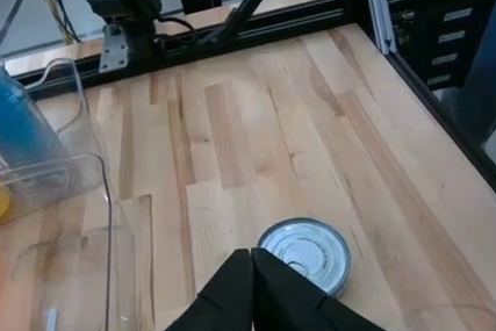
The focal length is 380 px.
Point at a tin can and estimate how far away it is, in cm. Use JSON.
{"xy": [302, 240], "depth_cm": 35.3}
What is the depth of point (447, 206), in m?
0.379
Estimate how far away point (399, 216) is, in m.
0.383
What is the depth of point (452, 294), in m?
0.325
